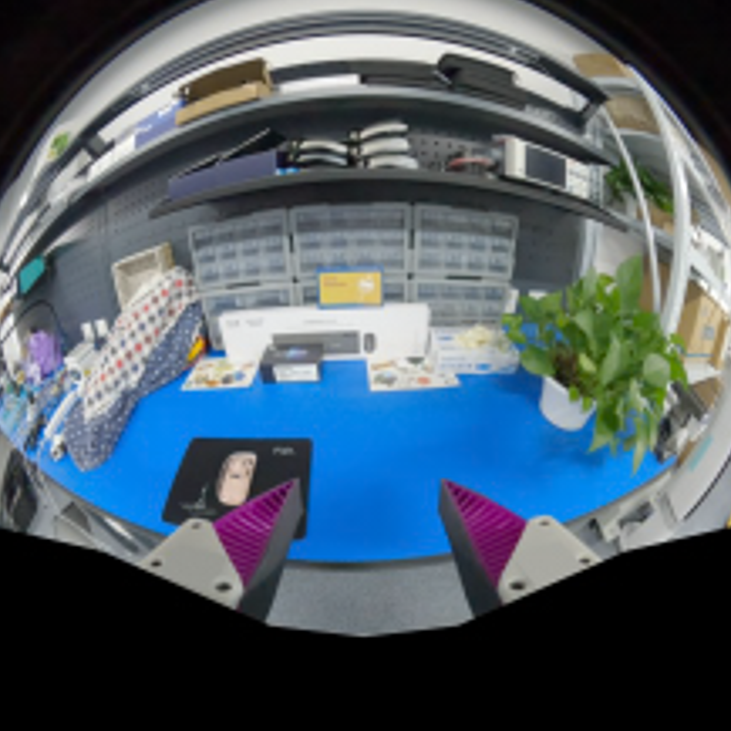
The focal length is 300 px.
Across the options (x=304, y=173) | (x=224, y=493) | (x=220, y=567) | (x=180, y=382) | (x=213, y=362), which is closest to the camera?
(x=220, y=567)

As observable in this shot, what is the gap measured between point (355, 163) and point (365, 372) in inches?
19.74

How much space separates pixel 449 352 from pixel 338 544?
48.8 centimetres

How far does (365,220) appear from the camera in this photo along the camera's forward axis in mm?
638

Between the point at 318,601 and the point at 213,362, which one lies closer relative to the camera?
the point at 213,362

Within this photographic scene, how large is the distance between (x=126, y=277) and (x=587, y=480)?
4.873 ft

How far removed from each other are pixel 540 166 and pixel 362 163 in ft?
1.27

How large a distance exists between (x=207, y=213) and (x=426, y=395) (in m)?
0.84

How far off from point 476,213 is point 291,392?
627 millimetres

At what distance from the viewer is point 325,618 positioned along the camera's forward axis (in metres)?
0.80

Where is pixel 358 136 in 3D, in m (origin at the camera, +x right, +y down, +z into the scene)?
(-0.014, -0.505, 0.501)

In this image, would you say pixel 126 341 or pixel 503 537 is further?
pixel 126 341

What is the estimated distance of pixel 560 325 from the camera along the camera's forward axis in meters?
0.49

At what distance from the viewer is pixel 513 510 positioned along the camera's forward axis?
38.3 centimetres

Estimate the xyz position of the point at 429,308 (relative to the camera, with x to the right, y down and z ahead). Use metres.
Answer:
(0.173, -0.155, 0.774)

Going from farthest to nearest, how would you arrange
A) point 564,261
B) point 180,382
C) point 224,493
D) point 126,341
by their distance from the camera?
point 564,261
point 180,382
point 126,341
point 224,493

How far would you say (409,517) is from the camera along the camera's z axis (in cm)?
39.5

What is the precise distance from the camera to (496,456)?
0.48 m

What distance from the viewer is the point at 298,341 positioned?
0.74 metres

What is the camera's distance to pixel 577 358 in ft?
1.60

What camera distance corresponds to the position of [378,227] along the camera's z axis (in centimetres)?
64.9

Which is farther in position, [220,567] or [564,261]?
[564,261]

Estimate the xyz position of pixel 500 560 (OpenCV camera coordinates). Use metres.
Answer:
(0.045, 0.065, 0.074)
